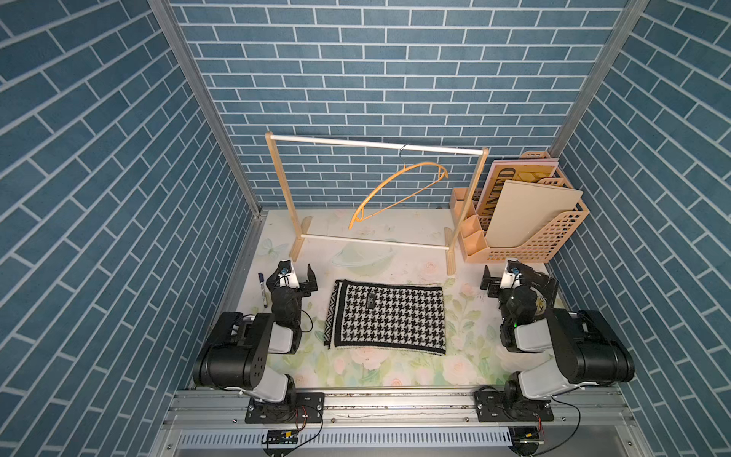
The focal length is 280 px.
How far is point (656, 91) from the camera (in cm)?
67.5
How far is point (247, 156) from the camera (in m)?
1.07
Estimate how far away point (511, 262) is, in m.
0.78
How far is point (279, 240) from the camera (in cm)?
111.2
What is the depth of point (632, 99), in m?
0.75
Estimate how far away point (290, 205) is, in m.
0.97
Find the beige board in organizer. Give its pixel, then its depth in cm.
(525, 205), 93.8 cm
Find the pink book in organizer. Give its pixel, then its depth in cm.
(501, 171), 97.2 cm
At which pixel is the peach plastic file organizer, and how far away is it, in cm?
(526, 215), 95.6 cm
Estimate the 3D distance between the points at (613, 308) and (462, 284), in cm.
42.3
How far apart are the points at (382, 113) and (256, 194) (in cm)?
65.2
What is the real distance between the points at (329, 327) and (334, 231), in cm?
40.7
